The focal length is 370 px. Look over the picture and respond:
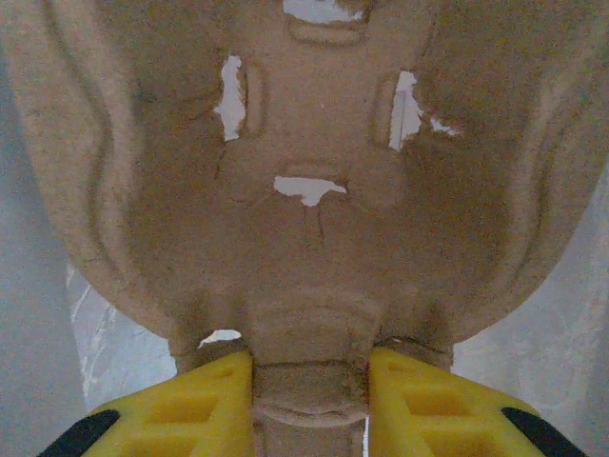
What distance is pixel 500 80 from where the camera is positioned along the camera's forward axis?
0.075m

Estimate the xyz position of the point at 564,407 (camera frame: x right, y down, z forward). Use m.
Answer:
(0.175, 0.121, 0.249)

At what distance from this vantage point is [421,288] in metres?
0.090

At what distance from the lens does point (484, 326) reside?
3.43 inches

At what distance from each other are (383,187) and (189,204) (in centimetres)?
5.4

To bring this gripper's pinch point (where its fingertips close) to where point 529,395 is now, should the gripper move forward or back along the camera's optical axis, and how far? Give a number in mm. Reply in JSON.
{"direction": "forward", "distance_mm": 150}

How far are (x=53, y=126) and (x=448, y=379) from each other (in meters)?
0.086

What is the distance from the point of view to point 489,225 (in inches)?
3.31

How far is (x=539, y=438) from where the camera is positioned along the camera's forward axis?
55mm

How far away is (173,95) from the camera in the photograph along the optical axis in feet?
0.258

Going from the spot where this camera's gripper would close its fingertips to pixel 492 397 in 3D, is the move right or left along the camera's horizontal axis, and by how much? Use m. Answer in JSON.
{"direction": "right", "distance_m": 0.033}

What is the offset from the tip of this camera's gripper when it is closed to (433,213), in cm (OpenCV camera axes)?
(3.3, -4.0, 0.7)

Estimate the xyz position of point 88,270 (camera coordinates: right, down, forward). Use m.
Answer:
(-0.044, 0.008, 0.074)

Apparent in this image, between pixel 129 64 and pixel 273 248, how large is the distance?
0.051m

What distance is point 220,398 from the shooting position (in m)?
0.069

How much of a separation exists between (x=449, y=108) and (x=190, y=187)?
0.067m

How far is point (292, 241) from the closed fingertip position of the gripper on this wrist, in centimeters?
3.3

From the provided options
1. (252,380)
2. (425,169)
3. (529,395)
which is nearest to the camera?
(252,380)

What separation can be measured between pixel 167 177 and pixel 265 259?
0.030m

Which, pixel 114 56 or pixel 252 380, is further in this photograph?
pixel 252 380

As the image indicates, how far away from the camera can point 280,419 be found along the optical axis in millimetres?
86

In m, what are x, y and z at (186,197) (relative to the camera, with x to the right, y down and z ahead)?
(-0.029, -0.008, 0.092)

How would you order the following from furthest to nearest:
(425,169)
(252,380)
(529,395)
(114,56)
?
(529,395) → (425,169) → (252,380) → (114,56)

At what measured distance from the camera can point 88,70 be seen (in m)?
0.062

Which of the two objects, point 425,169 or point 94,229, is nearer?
point 94,229

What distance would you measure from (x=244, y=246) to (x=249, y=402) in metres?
0.038

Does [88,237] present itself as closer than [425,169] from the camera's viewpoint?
Yes
